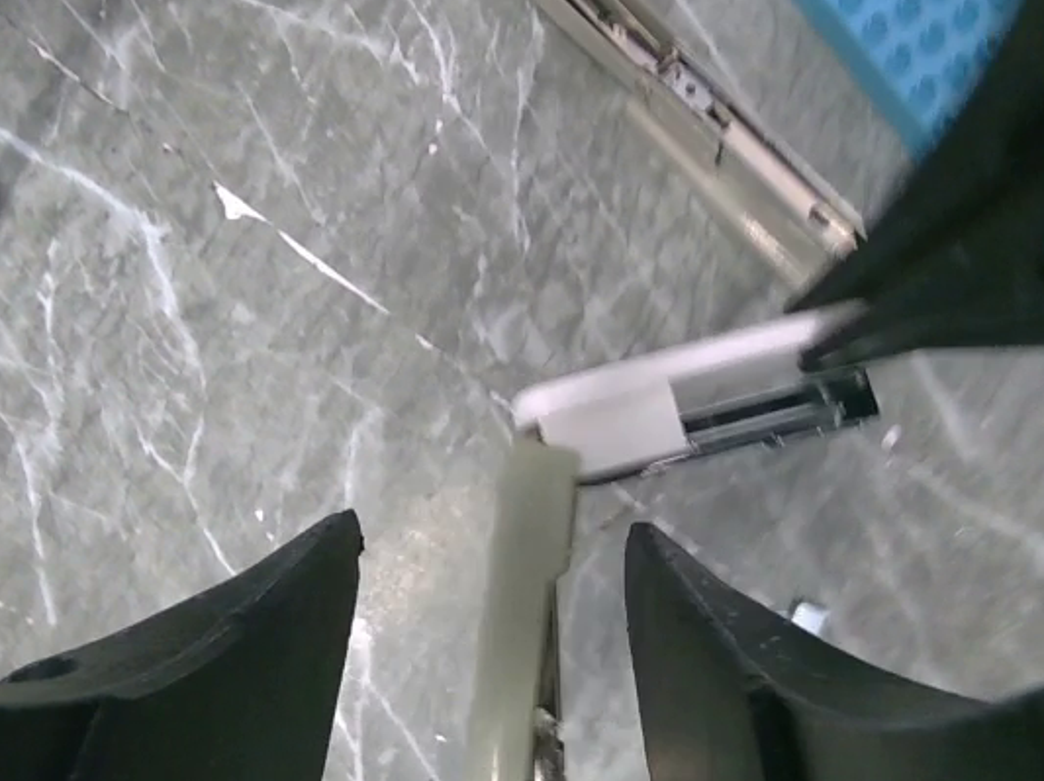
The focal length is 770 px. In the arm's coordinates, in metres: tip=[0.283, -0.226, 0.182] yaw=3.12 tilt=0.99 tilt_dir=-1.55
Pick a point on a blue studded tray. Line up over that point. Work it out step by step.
Blue studded tray: at (913, 32)
Where the gripper would land: (513, 533)
Error right in the image: about 0.150 m
Error up in the image: about 0.199 m
Image right, in the arm's axes = (cos(yaw), sin(yaw)) = (cos(3.12), sin(3.12)) = (-1.000, 0.022)
Image up, in the arm's axes = (-sin(yaw), cos(yaw)) = (-0.022, -1.000)
Move = error right * image right + error up * image up = 0.150 * (-1.000, 0.022) + 0.199 * (-0.022, -1.000) = (-0.154, -0.196) m
Target = tip + move = (0.283, -0.226) + (-0.154, -0.196) = (0.129, -0.422) m
Distance to move = sqrt((-0.154)^2 + (-0.196)^2) = 0.249 m
Lined up before moving (within 0.02 m)? 0.249 >= 0.02, so no
